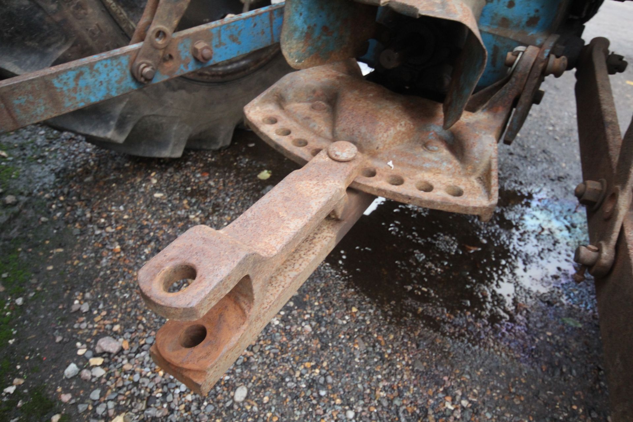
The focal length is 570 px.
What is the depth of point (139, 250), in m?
1.123
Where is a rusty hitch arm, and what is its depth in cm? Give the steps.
Position in the image: (249, 267)
Edges: (156, 360), (361, 155)
Apparent span = sqrt((361 - 156)^2 + (360 - 155)^2) = 290 px
Actual span ≈ 34.8 cm
Distance = focal length * actual span / apparent span = 570 * 34.8 / 290 = 68.4 cm
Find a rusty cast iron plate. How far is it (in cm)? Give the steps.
Position in the image: (383, 138)
Edges: (263, 93), (497, 180)
Apparent span = sqrt((497 - 263)^2 + (180 - 93)^2) = 250 px
Actual span ≈ 40.5 cm
Distance = focal length * actual span / apparent span = 570 * 40.5 / 250 = 92.3 cm
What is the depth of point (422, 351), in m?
1.008
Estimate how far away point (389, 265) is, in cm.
115.8
